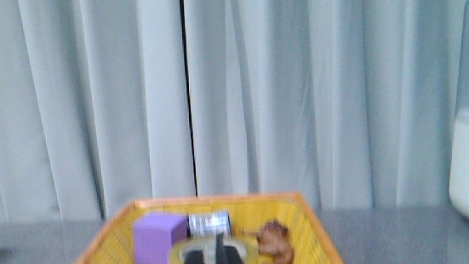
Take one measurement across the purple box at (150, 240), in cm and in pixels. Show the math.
True size ≈ 5.9 cm
Opposite edges: (134, 239), (176, 242)
Size in pixels = √((176 - 134)² + (242 - 239)²) = 42 px
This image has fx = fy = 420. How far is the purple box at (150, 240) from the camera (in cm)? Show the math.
Distance = focal length × true size / size in pixels = 420 × 5.9 / 42 = 59.0 cm
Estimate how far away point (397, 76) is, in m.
0.76
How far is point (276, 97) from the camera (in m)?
0.77
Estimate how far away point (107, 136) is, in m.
0.81
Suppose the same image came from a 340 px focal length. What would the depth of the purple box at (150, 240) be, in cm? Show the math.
Distance = focal length × true size / size in pixels = 340 × 5.9 / 42 = 47.8 cm
